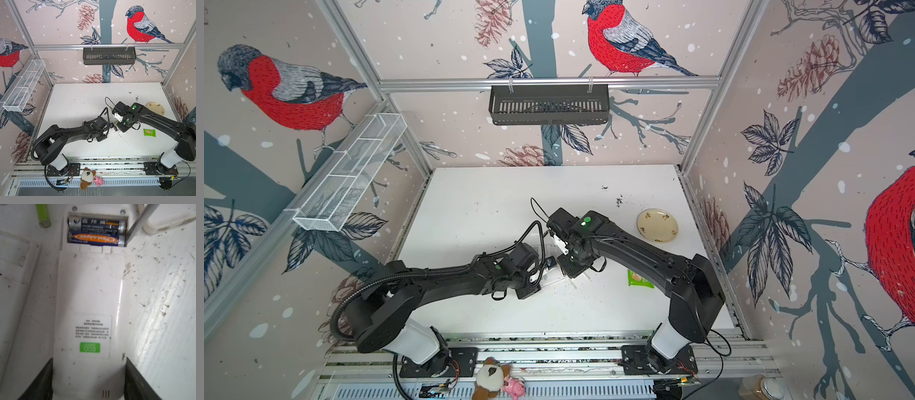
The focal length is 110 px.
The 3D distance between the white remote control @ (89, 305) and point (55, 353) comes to 40 mm.
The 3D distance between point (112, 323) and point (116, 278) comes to 29 mm.
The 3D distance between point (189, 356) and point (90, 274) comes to 99 mm.
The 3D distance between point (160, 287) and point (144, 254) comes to 29 mm.
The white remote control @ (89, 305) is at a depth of 77 mm.
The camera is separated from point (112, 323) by 78 mm.
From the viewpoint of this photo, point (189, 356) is 95 mm away.
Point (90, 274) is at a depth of 77 mm.
